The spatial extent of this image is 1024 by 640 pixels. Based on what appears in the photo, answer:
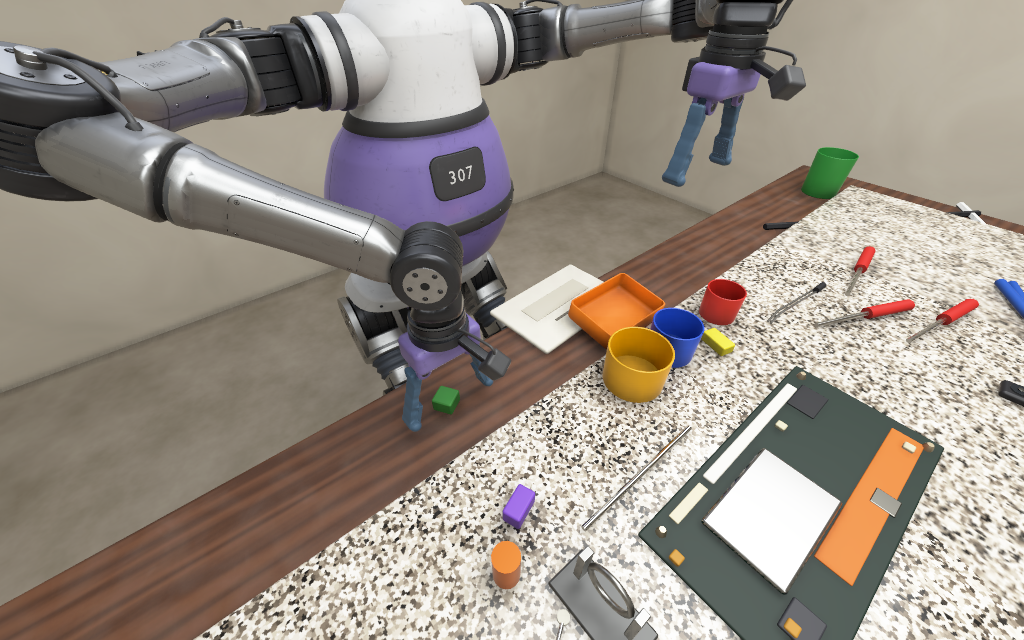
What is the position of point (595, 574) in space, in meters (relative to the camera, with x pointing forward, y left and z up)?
(0.407, -0.083, -0.252)

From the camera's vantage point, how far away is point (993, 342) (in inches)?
26.01

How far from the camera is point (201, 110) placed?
460mm

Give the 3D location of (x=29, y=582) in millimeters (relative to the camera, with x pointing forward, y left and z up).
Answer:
(1067, 1251, -681)

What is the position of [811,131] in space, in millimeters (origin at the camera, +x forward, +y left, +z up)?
(2035, -1481, 932)

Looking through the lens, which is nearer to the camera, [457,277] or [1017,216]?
[457,277]

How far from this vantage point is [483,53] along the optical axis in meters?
0.73

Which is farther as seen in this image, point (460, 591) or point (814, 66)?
point (814, 66)

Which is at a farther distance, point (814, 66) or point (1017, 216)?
point (814, 66)

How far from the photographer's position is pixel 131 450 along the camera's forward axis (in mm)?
1354

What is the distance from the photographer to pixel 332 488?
492 millimetres

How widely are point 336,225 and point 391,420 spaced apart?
11.81 inches

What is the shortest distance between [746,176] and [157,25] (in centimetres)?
268.8

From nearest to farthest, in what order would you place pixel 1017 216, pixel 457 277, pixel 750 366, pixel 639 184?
pixel 457 277 → pixel 750 366 → pixel 1017 216 → pixel 639 184

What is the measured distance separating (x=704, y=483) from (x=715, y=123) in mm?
2490

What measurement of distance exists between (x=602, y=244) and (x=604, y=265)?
0.21 meters

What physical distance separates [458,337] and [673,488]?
304 mm

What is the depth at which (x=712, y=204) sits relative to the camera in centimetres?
258.0

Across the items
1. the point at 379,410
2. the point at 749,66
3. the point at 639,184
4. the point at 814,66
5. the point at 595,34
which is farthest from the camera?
the point at 639,184

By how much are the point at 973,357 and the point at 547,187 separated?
2.46 m

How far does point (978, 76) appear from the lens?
5.136 ft

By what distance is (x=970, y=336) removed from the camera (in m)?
0.67

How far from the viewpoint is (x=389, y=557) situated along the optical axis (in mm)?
423
